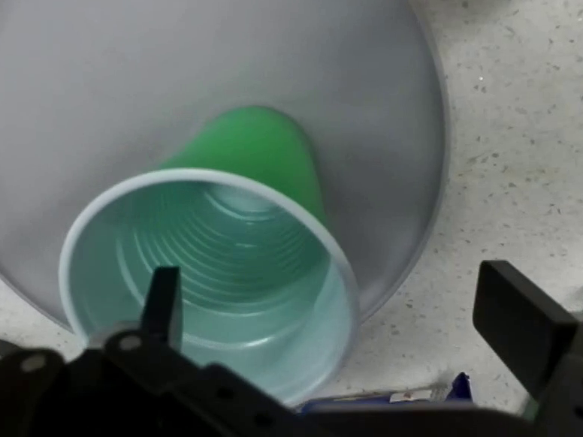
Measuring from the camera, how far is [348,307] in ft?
0.561

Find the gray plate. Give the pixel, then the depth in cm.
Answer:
(63,86), 25.0 cm

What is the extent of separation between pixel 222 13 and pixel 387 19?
6.7cm

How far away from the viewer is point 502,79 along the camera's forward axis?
0.240 meters

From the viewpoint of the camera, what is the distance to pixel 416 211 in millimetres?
262

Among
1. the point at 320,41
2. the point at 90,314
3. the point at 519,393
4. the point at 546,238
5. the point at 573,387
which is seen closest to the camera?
the point at 573,387

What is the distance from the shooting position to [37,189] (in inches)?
10.71

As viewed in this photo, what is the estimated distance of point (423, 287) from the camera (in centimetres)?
28.7

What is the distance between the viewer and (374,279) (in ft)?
0.923

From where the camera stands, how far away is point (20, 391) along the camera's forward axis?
0.310 ft

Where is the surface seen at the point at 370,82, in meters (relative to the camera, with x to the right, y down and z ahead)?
(0.032, -0.057, 0.239)

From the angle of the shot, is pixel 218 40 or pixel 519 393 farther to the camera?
pixel 519 393

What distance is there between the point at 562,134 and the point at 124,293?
19.1 cm

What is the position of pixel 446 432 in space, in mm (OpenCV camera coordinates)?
(25, 35, 93)

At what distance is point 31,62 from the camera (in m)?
0.245

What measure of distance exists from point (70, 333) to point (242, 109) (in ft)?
0.588

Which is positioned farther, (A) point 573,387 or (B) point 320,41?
(B) point 320,41

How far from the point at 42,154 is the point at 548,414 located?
0.248 meters
